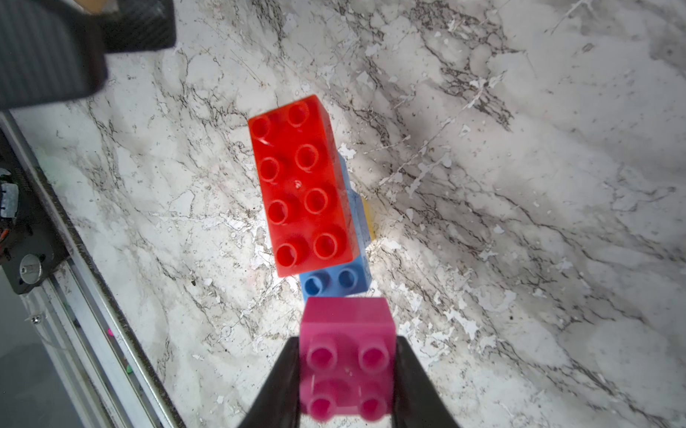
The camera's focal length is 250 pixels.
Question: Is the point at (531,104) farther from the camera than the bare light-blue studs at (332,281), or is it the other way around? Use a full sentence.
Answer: Of the point at (531,104) and the bare light-blue studs at (332,281), the one sitting further away is the point at (531,104).

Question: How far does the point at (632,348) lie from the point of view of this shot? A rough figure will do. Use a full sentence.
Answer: The camera sees the point at (632,348) at a depth of 7 inches.

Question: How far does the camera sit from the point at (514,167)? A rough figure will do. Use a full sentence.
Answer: The camera is separated from the point at (514,167) by 7 inches.

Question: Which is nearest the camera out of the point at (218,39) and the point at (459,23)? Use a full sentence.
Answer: In the depth comparison of the point at (218,39) and the point at (459,23), the closer one is the point at (459,23).

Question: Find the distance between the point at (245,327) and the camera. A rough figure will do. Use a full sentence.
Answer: The point at (245,327) sits 9 inches from the camera.

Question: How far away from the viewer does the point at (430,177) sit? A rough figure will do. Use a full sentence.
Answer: The point at (430,177) is at a depth of 8 inches.

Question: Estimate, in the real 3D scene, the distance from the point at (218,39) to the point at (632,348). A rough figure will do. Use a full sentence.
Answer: From the point at (218,39) to the point at (632,348) it is 16 inches.

